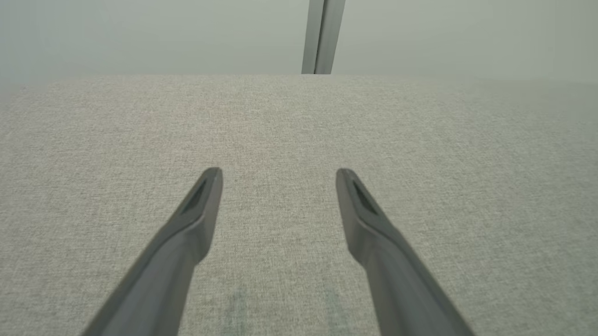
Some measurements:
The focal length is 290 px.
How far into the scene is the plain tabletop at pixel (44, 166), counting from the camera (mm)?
roughly 194mm
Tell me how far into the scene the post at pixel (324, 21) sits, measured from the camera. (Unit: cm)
roughly 61.8cm
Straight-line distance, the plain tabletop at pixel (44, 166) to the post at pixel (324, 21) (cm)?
roughly 59.0cm
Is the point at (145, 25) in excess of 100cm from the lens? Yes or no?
no
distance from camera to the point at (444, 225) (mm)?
roughly 197mm
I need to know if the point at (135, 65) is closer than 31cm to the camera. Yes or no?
no
